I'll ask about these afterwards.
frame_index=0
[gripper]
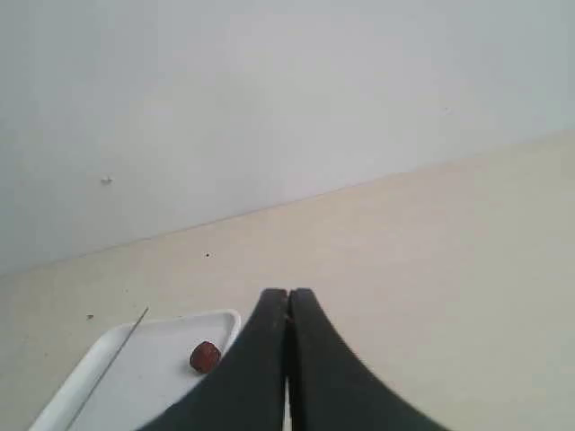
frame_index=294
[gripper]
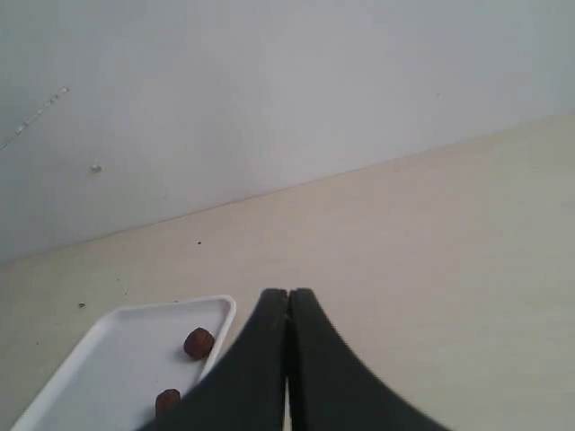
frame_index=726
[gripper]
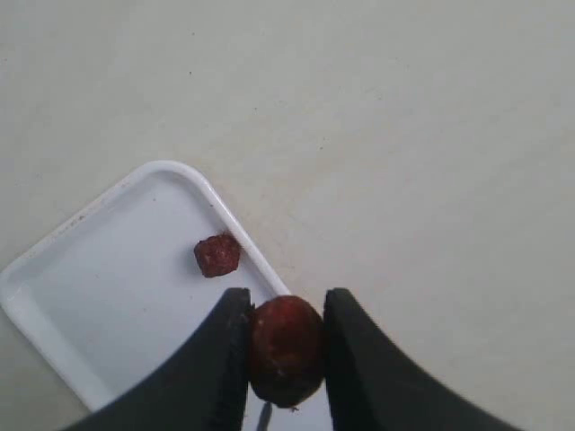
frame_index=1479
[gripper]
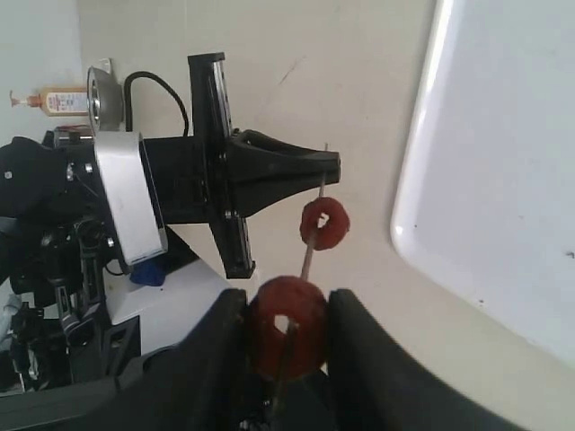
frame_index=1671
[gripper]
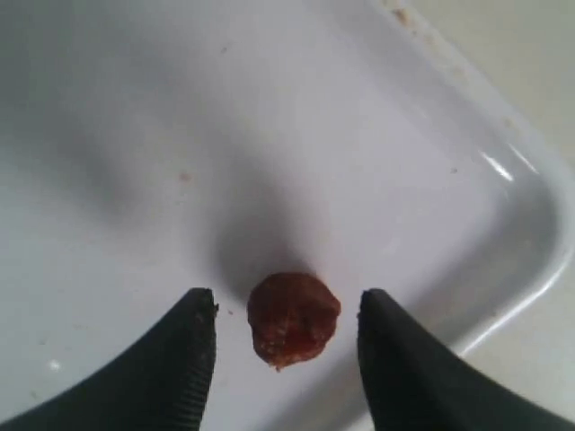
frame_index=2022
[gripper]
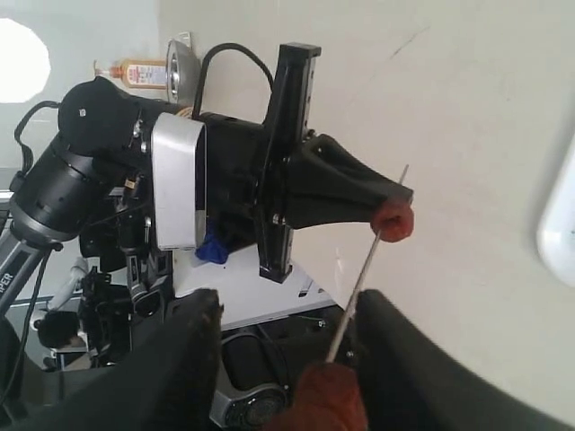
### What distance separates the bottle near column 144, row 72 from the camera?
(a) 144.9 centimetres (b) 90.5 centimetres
(a)

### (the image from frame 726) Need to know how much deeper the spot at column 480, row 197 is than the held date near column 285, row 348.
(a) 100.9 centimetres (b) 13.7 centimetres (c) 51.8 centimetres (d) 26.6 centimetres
(b)

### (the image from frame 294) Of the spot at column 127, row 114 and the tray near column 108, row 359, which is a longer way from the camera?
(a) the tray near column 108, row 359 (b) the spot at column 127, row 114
(b)

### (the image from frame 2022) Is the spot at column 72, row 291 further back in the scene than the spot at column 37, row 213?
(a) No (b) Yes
(b)

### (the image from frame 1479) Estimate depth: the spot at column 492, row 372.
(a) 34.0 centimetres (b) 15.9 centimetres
(a)

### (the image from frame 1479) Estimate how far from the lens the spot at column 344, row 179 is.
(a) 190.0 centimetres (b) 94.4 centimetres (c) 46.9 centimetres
(c)

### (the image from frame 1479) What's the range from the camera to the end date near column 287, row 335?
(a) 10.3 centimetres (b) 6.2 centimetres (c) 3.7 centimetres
(a)

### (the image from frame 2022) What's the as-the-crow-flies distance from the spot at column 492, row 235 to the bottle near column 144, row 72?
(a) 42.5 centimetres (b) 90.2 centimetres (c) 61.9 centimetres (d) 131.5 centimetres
(d)

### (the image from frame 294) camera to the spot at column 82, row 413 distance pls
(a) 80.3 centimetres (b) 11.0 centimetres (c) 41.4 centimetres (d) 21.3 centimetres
(c)

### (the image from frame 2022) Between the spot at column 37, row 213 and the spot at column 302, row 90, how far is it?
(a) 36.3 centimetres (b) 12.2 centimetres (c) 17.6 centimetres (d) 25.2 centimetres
(d)

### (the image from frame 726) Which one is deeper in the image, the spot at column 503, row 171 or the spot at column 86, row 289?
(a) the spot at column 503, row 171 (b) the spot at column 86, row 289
(b)

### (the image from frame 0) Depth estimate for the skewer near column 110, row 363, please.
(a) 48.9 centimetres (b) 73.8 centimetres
(a)

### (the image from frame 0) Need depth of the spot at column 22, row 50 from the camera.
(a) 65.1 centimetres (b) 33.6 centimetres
(a)

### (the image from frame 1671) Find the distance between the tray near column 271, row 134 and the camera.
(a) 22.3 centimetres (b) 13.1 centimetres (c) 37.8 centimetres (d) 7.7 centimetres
(b)

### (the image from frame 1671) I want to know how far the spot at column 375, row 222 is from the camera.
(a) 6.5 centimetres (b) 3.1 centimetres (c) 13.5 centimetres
(c)

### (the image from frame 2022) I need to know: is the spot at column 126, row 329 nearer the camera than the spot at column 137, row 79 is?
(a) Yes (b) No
(b)

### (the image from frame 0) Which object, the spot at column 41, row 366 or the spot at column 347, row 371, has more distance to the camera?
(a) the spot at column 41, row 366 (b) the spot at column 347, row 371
(a)

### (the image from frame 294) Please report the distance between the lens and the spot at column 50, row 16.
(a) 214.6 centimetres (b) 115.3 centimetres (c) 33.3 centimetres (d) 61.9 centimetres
(d)

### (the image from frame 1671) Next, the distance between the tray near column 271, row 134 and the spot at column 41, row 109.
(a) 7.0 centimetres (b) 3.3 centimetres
(a)

